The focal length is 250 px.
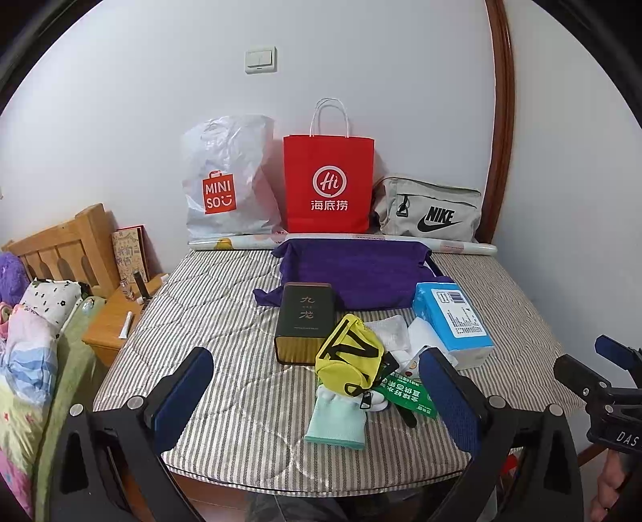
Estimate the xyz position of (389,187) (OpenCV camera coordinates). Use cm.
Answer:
(19.9, -25.3, 62.7)

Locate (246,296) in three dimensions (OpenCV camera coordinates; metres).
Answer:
(-0.138, 0.034, 0.466)

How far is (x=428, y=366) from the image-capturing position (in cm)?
9.8

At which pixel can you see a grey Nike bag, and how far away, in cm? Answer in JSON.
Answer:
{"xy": [431, 209], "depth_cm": 60.7}

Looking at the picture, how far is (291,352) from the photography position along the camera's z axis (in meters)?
0.32

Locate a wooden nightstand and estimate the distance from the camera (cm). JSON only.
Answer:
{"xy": [110, 317], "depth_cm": 60.2}

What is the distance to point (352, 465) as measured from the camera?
220mm

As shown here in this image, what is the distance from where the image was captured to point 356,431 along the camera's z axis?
0.802ft

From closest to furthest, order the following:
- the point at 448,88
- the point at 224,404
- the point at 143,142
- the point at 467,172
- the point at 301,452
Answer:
the point at 301,452
the point at 224,404
the point at 448,88
the point at 143,142
the point at 467,172

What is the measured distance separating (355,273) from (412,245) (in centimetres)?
18.5

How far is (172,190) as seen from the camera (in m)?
0.68

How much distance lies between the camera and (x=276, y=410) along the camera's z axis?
0.28 meters

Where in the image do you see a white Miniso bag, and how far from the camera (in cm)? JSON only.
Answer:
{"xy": [229, 181], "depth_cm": 52.3}

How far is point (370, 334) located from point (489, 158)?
821 millimetres

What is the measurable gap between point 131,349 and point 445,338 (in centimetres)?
51.2

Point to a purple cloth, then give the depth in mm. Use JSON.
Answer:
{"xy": [360, 269], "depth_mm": 543}

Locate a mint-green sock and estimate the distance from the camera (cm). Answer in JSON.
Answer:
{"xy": [336, 422], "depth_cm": 25.3}

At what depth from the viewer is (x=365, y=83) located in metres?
0.53

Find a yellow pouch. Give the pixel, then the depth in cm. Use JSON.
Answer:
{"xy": [348, 361], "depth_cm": 27.9}

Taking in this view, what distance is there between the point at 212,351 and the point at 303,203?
1.434ft

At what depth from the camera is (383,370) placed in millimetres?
280

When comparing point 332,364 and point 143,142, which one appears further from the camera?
point 143,142

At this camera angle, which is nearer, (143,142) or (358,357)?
(358,357)
